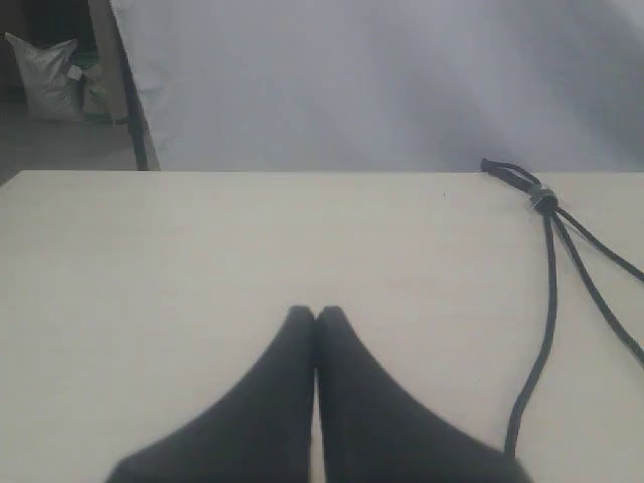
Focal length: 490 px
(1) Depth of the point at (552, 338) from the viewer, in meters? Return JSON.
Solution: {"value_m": 0.400}
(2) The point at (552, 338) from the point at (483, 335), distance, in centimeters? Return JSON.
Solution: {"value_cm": 5.4}
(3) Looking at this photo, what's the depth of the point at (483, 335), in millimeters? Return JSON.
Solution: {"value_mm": 404}
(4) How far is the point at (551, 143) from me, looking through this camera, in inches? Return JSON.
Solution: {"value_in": 35.7}
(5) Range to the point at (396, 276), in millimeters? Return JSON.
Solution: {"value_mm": 475}
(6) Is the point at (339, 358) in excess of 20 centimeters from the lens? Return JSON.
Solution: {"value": false}
